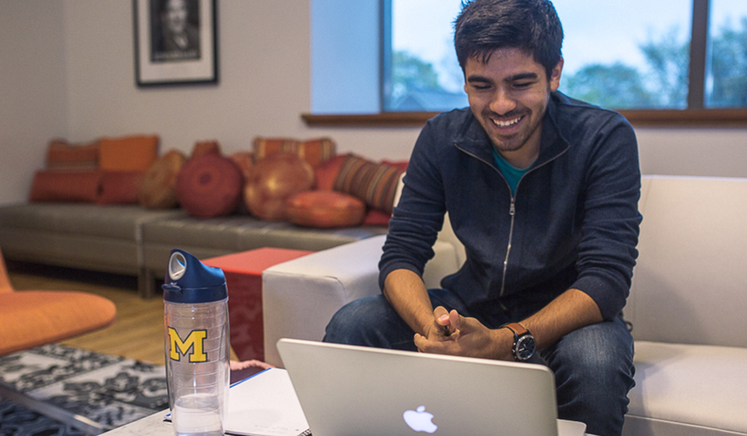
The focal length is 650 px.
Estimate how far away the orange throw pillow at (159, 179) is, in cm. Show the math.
Endpoints: (169, 150), (156, 209)
True size ≈ 36.8 cm
Size in the image = √((169 - 156)² + (209 - 150)²) = 60 px
Depth = focal length · true size / size in the image = 650 · 36.8 / 60 = 398.7 cm
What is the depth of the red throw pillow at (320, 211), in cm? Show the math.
Endpoints: (284, 209), (365, 209)
True size ≈ 38.5 cm
Size in the image = 365 - 284 = 81 px
Depth = focal length · true size / size in the image = 650 · 38.5 / 81 = 309.0 cm
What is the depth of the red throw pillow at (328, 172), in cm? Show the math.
Endpoints: (334, 156), (321, 190)
True size ≈ 19.5 cm
Size in the image = √((334 - 321)² + (190 - 156)²) = 36 px
Depth = focal length · true size / size in the image = 650 · 19.5 / 36 = 352.1 cm
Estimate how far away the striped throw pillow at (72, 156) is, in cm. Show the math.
Endpoints: (46, 154), (98, 155)
True size ≈ 37.3 cm
Size in the image = √((98 - 46)² + (155 - 154)²) = 52 px
Depth = focal length · true size / size in the image = 650 · 37.3 / 52 = 466.2 cm
